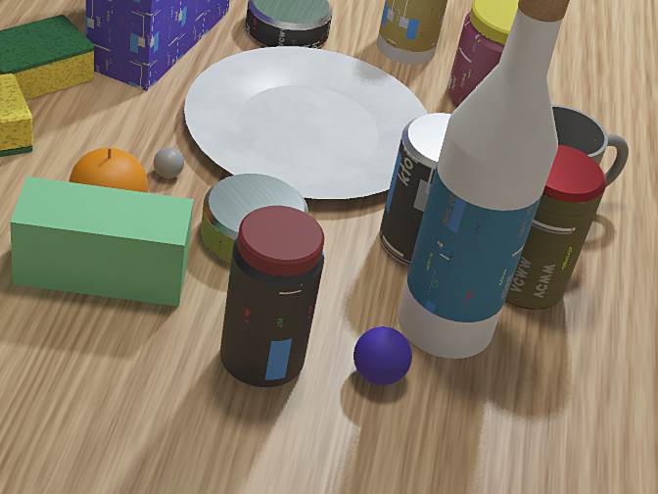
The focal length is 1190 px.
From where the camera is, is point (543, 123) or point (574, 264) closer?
point (543, 123)

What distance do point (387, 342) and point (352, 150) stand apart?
0.271 m

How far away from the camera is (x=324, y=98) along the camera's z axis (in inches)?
44.38

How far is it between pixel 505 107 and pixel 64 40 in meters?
0.475

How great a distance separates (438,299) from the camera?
87.4 centimetres

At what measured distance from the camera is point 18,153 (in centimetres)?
100.8

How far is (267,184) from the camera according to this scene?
973mm

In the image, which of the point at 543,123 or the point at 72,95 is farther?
the point at 72,95

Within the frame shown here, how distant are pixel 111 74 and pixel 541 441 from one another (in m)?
0.526

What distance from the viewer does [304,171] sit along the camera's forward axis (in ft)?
3.421

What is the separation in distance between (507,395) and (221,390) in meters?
0.213

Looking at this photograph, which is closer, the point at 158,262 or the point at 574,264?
the point at 158,262

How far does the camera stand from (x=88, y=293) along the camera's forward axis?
901 mm

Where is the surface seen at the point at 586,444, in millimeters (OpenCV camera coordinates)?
(186, 142, 866)

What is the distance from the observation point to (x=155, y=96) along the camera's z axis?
109.8 centimetres

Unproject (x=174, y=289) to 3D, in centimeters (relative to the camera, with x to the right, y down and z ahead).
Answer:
(-11.6, 3.2, 89.5)

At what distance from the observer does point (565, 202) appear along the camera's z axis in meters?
0.881
